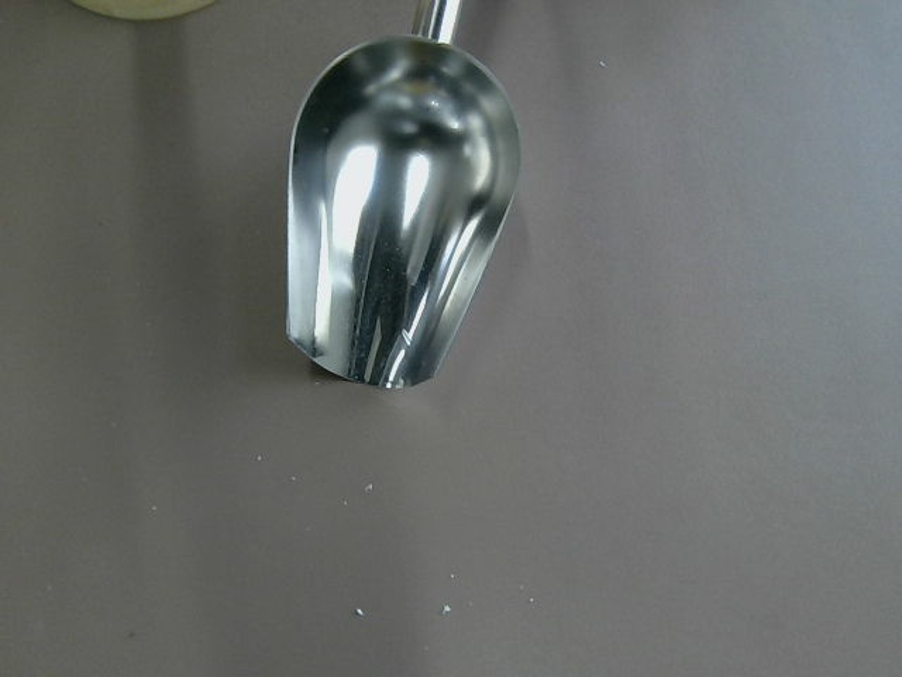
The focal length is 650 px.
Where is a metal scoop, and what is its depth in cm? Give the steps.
Location: (405, 147)
Edge pixels: (289, 179), (509, 203)
Size in pixels = √((509 - 289)² + (203 - 179)²) = 221 px
True size ≈ 9.4 cm
Depth = focal length × true size / size in pixels = 650 × 9.4 / 221 = 27.6 cm
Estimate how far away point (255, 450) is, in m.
0.303
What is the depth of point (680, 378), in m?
0.296
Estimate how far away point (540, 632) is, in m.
0.290
